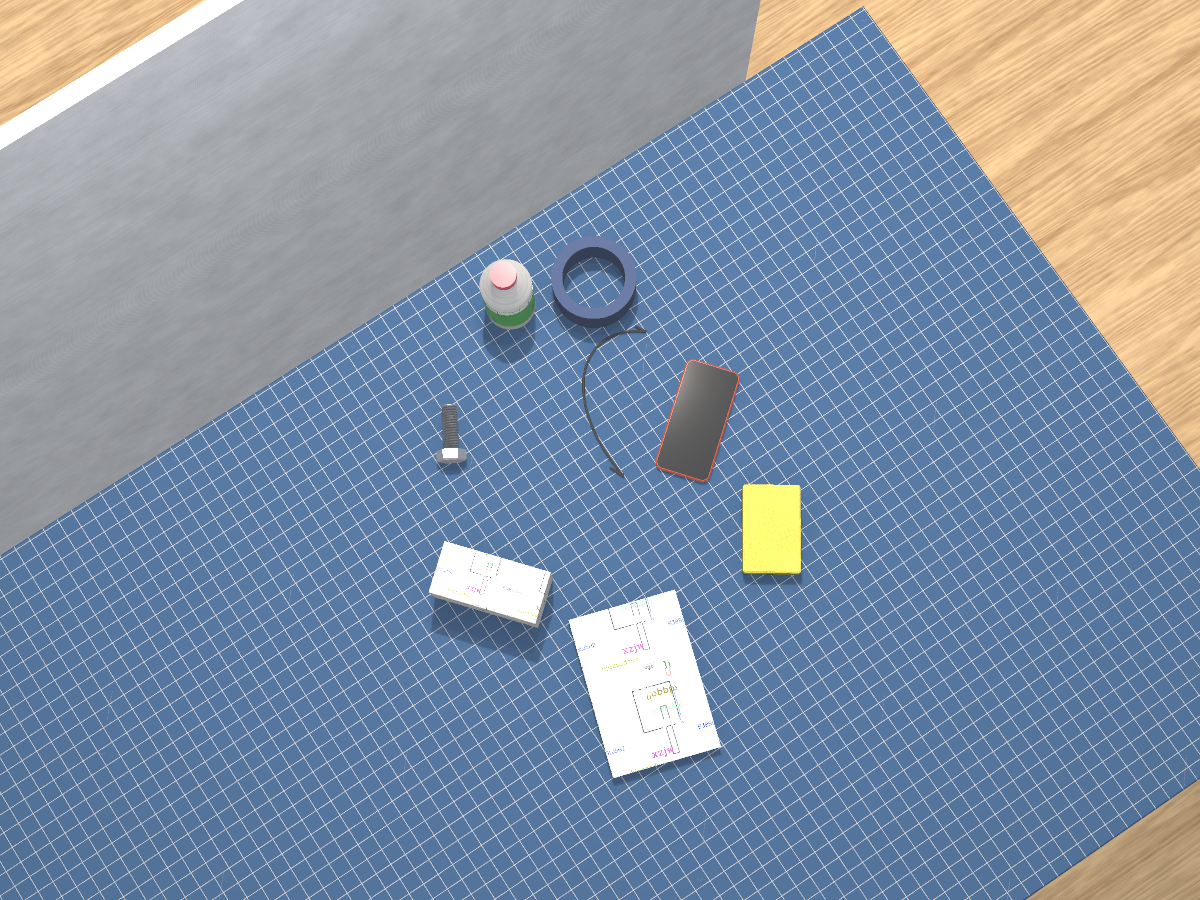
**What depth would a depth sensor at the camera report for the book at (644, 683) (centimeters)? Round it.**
Roughly 209 centimeters from the viewpoint.

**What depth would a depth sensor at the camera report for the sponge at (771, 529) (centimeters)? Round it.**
Roughly 211 centimeters from the viewpoint.

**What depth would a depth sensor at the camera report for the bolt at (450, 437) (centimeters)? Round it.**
Roughly 214 centimeters from the viewpoint.

